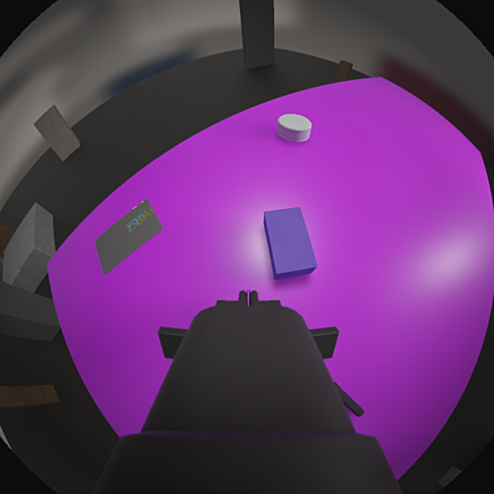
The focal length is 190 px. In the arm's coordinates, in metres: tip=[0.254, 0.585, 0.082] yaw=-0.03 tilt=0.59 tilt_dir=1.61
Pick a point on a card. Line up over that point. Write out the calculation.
Card: pixel (127, 235)
Going straight down, the gripper lands at: (249, 303)
Error right in the image: about -0.132 m
Error up in the image: about 0.064 m
Image right, in the arm's axes = (cos(yaw), sin(yaw)) = (cos(-0.03), sin(-0.03)) = (1.000, -0.030)
Image up, in the arm's axes = (-sin(yaw), cos(yaw)) = (0.030, 1.000)
Move = error right * image right + error up * image up = -0.132 * (1.000, -0.030) + 0.064 * (0.030, 1.000) = (-0.130, 0.068) m
New position = tip + move = (0.254, 0.585) + (-0.130, 0.068) = (0.124, 0.653) m
Distance to move = sqrt((-0.130)^2 + 0.068^2) = 0.147 m
Lined up to begin with (within 0.02 m)? 0.147 >= 0.02, so no
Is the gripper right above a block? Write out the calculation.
Block: pixel (288, 243)
Going straight down, the gripper lands at: (249, 303)
Error right in the image: about 0.032 m
Error up in the image: about 0.042 m
Image right, in the arm's axes = (cos(yaw), sin(yaw)) = (cos(-0.03), sin(-0.03)) = (1.000, -0.030)
Image up, in the arm's axes = (-sin(yaw), cos(yaw)) = (0.030, 1.000)
Move = error right * image right + error up * image up = 0.032 * (1.000, -0.030) + 0.042 * (0.030, 1.000) = (0.033, 0.041) m
New position = tip + move = (0.254, 0.585) + (0.033, 0.041) = (0.287, 0.626) m
Distance to move = sqrt(0.033^2 + 0.041^2) = 0.053 m
Lined up (within 0.02 m)? 0.053 >= 0.02, so no
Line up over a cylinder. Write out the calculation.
Cylinder: pixel (294, 128)
Going straight down, the gripper lands at: (249, 303)
Error right in the image: about 0.059 m
Error up in the image: about 0.202 m
Image right, in the arm's axes = (cos(yaw), sin(yaw)) = (cos(-0.03), sin(-0.03)) = (1.000, -0.030)
Image up, in the arm's axes = (-sin(yaw), cos(yaw)) = (0.030, 1.000)
Move = error right * image right + error up * image up = 0.059 * (1.000, -0.030) + 0.202 * (0.030, 1.000) = (0.065, 0.200) m
New position = tip + move = (0.254, 0.585) + (0.065, 0.200) = (0.319, 0.785) m
Distance to move = sqrt(0.065^2 + 0.200^2) = 0.210 m
Lined up to begin with (within 0.02 m)? 0.210 >= 0.02, so no
